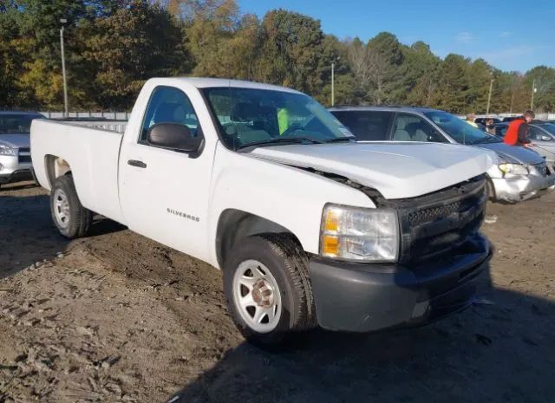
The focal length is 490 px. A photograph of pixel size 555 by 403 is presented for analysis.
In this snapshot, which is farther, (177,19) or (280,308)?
(177,19)

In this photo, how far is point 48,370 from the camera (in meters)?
3.11

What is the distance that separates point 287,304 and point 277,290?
0.13 meters

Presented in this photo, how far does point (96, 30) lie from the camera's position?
45500mm

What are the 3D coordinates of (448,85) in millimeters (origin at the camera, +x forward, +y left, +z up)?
(78062, -27237, 18480)

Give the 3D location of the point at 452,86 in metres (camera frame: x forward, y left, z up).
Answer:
(78.69, -28.01, 18.49)

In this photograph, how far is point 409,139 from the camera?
7.95 meters

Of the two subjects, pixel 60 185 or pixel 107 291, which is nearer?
pixel 107 291

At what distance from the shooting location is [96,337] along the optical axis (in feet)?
11.6

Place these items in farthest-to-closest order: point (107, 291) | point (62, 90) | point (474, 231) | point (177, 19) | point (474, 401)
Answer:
point (177, 19), point (62, 90), point (107, 291), point (474, 231), point (474, 401)

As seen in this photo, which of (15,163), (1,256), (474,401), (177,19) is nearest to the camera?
(474,401)

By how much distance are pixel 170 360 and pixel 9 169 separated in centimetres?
750

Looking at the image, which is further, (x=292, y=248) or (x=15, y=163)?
(x=15, y=163)

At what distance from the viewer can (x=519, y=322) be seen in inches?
155

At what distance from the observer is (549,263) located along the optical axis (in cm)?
546

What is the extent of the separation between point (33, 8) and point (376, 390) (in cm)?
5241

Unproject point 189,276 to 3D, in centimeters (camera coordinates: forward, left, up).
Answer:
(488, 87, -74)

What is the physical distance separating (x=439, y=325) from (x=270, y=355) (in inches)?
56.1

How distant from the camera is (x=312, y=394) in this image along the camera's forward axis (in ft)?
9.53

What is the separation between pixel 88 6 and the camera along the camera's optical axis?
4591cm

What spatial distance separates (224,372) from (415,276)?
1.35 meters

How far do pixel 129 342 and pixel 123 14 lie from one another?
158ft

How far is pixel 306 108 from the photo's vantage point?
4676 millimetres
